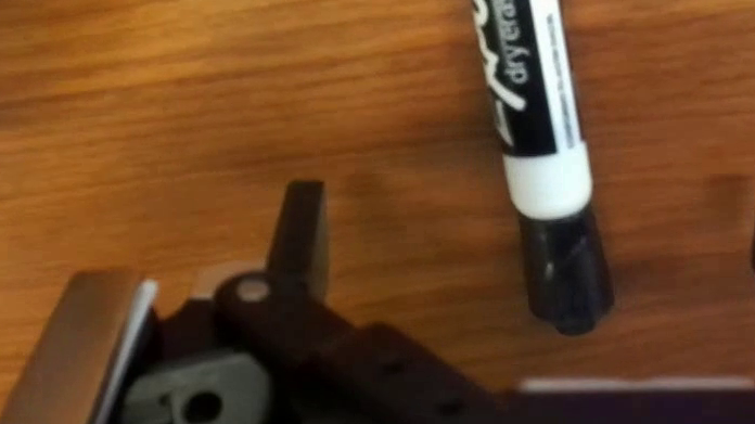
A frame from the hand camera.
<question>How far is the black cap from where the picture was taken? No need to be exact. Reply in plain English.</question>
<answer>About 165 millimeters from the camera.</answer>
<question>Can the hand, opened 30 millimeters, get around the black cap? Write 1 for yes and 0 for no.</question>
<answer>1</answer>
